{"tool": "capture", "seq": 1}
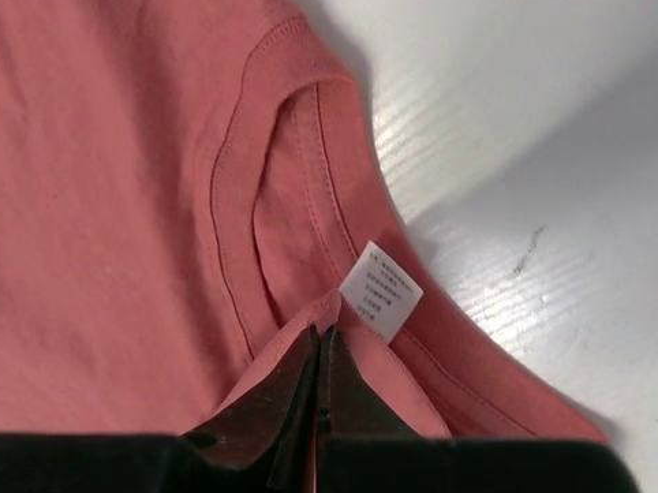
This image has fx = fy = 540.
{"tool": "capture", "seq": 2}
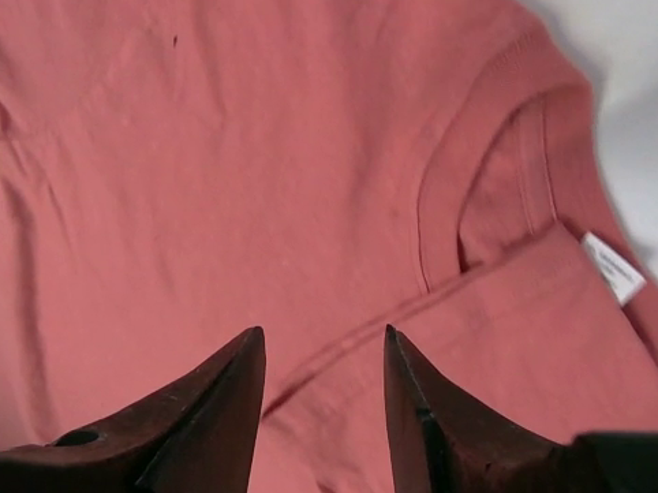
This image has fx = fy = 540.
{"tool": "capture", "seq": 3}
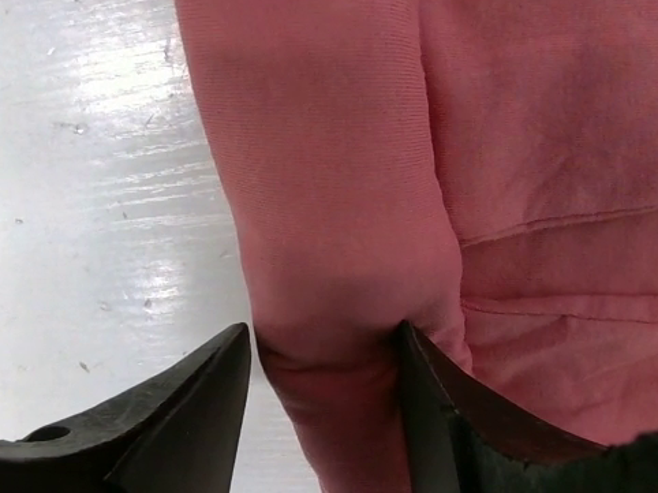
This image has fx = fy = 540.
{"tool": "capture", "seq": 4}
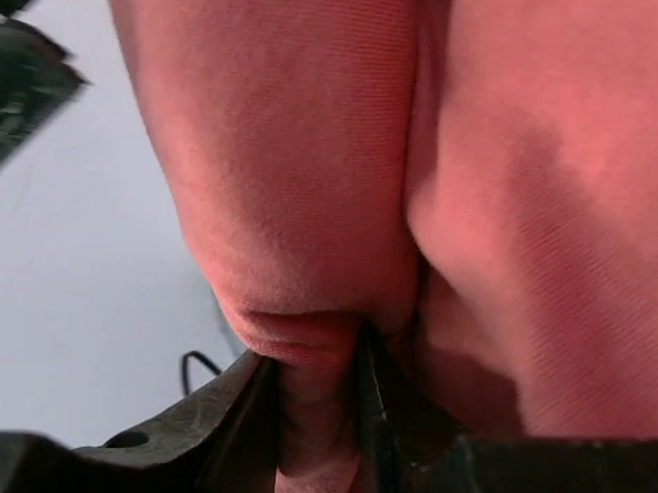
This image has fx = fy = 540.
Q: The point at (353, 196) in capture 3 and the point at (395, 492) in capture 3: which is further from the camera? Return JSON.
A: {"value": "point at (395, 492) in capture 3"}
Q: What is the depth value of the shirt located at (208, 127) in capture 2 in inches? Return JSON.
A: {"value_in": 10.2}
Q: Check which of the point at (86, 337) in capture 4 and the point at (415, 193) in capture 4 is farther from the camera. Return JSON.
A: {"value": "point at (86, 337) in capture 4"}
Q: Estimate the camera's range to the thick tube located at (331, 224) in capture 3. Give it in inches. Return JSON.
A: {"value_in": 5.3}
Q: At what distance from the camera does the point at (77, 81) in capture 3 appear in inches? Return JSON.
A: {"value_in": 6.0}
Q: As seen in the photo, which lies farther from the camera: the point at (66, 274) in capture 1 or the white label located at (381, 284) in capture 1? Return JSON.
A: {"value": "point at (66, 274) in capture 1"}
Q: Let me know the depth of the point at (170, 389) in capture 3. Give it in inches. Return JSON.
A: {"value_in": 3.8}
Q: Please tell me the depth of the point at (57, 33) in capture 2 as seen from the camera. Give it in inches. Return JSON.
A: {"value_in": 11.0}
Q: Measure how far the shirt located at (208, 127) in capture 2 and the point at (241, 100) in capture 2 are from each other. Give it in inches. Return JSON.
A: {"value_in": 1.0}
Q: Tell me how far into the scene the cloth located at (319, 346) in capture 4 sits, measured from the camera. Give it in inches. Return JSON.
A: {"value_in": 4.5}
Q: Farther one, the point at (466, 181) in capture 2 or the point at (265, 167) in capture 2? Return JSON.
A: {"value": "point at (265, 167) in capture 2"}
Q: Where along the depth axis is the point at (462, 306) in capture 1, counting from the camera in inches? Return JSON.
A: {"value_in": 7.3}
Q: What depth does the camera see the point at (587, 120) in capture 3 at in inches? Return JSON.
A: {"value_in": 5.3}
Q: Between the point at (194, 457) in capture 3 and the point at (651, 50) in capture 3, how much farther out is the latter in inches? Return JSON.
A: {"value_in": 1.3}
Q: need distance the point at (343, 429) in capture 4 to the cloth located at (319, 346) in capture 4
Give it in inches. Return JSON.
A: {"value_in": 1.1}
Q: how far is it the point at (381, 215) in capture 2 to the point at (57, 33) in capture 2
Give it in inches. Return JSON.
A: {"value_in": 7.6}
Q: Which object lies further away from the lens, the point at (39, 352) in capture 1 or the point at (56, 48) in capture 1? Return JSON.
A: {"value": "point at (39, 352) in capture 1"}
